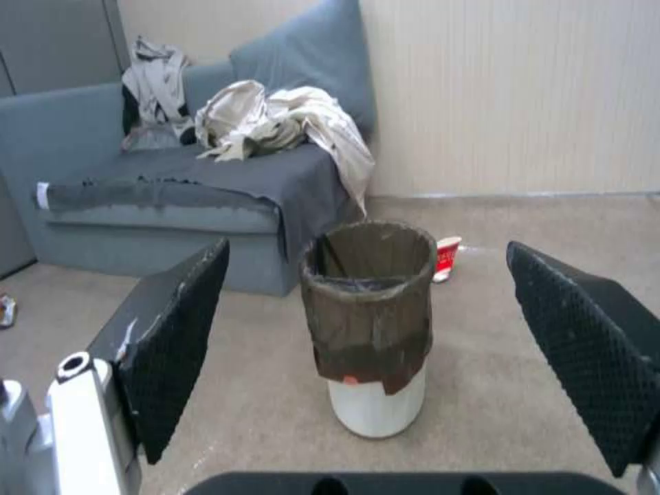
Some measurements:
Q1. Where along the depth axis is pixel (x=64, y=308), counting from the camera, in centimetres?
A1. roughly 120.6 cm

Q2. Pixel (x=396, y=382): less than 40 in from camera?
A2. yep

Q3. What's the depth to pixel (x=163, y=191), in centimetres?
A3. roughly 108.5 cm

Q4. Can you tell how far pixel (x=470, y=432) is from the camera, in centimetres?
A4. roughly 60.9 cm

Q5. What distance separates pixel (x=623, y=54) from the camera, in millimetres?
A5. roughly 1174 mm

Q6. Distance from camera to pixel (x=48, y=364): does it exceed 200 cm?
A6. nope

